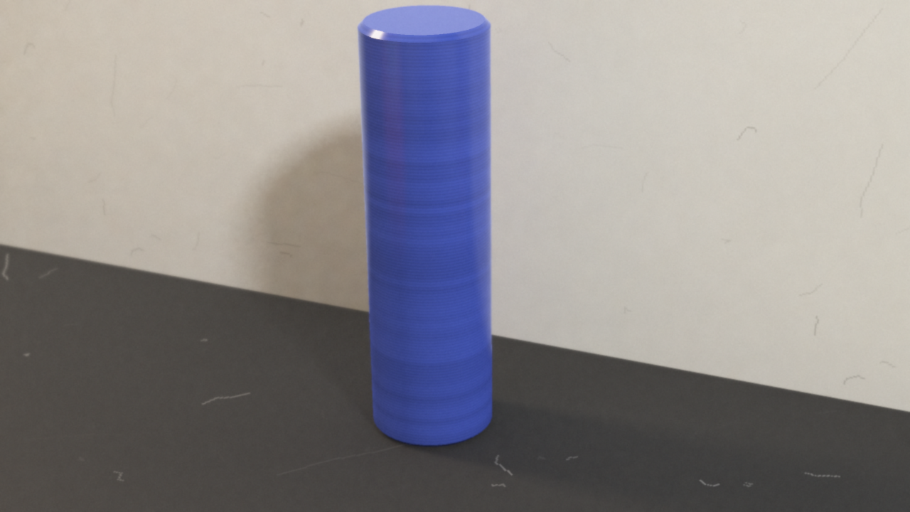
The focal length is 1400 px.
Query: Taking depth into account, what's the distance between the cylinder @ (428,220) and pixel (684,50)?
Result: ~2.7 inches
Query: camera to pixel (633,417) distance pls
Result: ~11.9 inches
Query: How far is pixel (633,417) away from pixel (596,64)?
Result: ~3.0 inches
